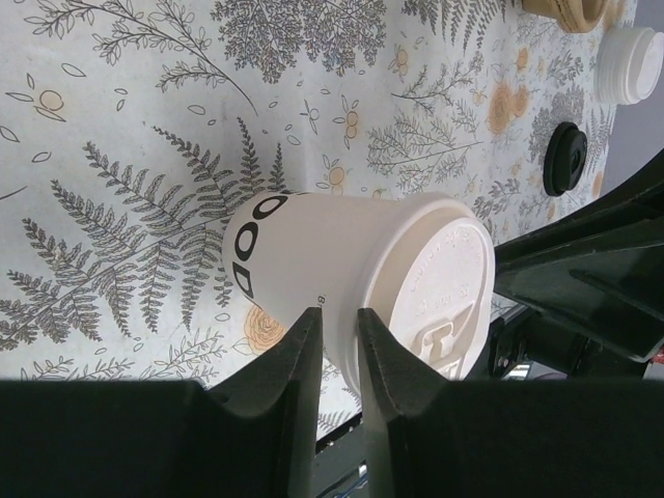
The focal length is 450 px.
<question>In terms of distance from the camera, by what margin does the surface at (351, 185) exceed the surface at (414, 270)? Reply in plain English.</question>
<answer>From the camera, the surface at (351, 185) is more distant than the surface at (414, 270) by 13.6cm.</answer>
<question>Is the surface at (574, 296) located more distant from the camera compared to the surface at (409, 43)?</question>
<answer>No.</answer>
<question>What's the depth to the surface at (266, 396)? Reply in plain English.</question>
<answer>The range from the camera to the surface at (266, 396) is 7.4cm.</answer>
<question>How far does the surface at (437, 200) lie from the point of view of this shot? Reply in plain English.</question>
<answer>The surface at (437, 200) has a depth from the camera of 16.9cm.</answer>
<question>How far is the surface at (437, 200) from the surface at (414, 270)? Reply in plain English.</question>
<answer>The direct distance between the surface at (437, 200) and the surface at (414, 270) works out to 3.0cm.</answer>
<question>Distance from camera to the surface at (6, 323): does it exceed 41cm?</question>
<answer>No.</answer>
